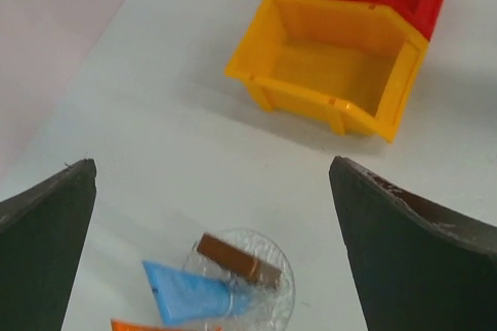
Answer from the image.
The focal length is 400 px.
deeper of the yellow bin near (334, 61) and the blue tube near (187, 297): yellow bin
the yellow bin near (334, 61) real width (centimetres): 18.0
